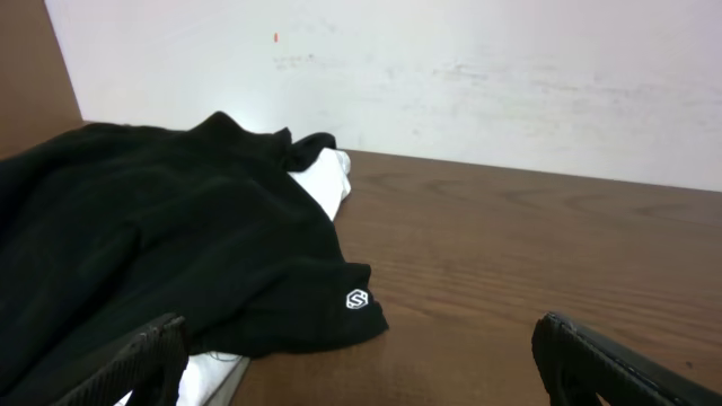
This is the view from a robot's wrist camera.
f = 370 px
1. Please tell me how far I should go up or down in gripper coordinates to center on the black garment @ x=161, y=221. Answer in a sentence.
For the arm to point straight at the black garment @ x=161, y=221, its up/down shift in the gripper's own frame is 7.1 cm down.
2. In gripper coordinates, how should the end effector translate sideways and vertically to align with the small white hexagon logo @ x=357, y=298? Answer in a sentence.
The alignment correction needed for the small white hexagon logo @ x=357, y=298 in the gripper frame is 0.6 cm left and 13.1 cm down.
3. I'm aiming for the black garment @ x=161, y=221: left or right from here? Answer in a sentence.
In the photo, the black garment @ x=161, y=221 is found to the left of the gripper.
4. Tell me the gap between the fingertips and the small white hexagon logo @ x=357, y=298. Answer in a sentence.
The small white hexagon logo @ x=357, y=298 is located 21.1 cm from the end effector's fingertips.
